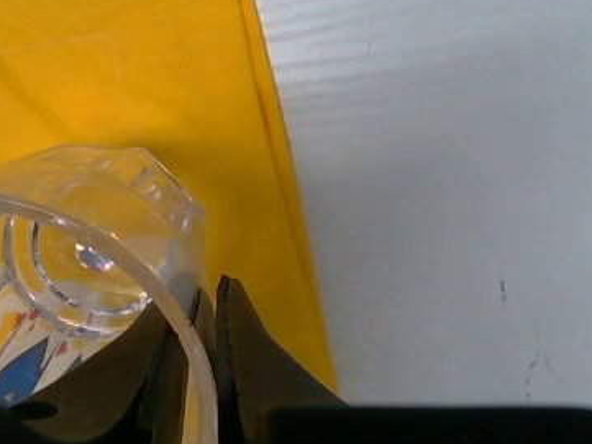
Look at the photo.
What's the depth to pixel [336, 48]?
Options: 6.4 in | 9.2 in
Answer:
9.2 in
What's the z-distance of pixel [415, 264] from the camera?
Options: 16.0 in | 9.7 in
Answer:
9.7 in
Let me know whether pixel [130, 92] is farther from the camera than 3.8 in.
Options: Yes | No
Answer:
Yes
